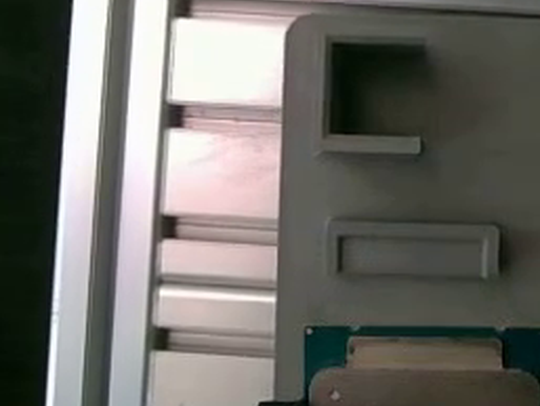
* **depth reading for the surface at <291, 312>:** 0.297 m
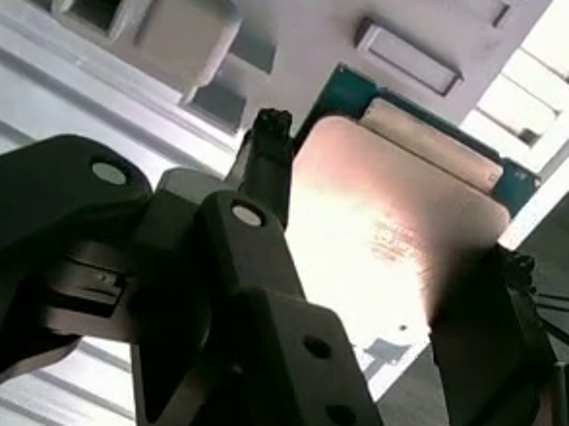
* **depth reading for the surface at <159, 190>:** 0.116 m
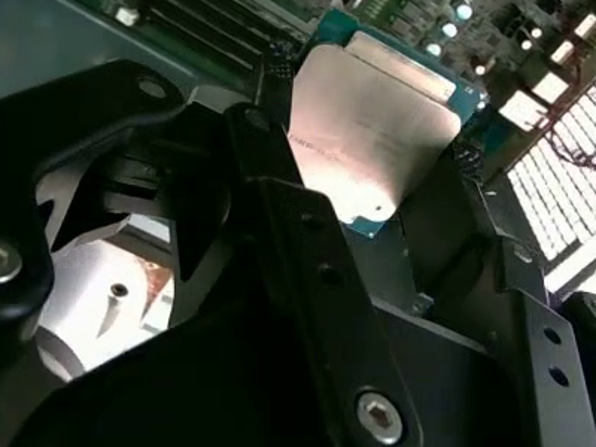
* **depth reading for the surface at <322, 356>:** 0.067 m
